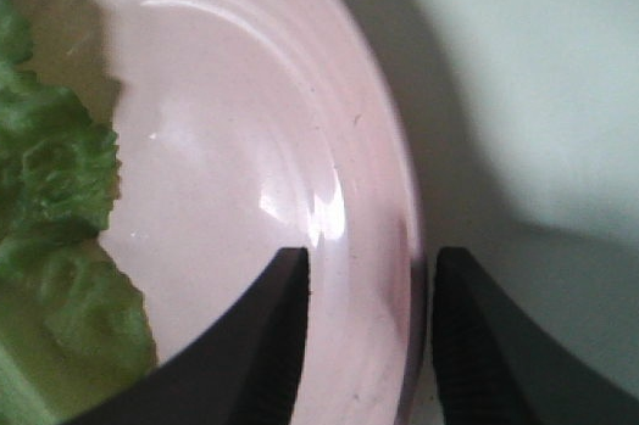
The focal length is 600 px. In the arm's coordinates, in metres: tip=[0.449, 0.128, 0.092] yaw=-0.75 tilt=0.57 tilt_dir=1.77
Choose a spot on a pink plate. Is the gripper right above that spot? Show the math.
Pink plate: pixel (196, 32)
Going straight down, the gripper lands at: (406, 274)
Error right in the picture ≈ -0.081 m
Error up in the picture ≈ 0.060 m
Picture right, in the arm's axes = (cos(yaw), sin(yaw)) = (cos(-0.75), sin(-0.75)) = (0.732, -0.682)
Picture up, in the arm's axes = (-sin(yaw), cos(yaw)) = (0.682, 0.732)
Move = error right × picture right + error up × picture up = -0.081 × (0.732, -0.682) + 0.060 × (0.682, 0.732) = (-0.018, 0.099) m
Goal = tip + move = (0.449, 0.128) + (-0.018, 0.099) = (0.431, 0.227) m
Distance to move = √((-0.018)² + 0.099²) = 0.101 m
Lined up (within 0.02 m)? 0.101 ≥ 0.02, so no
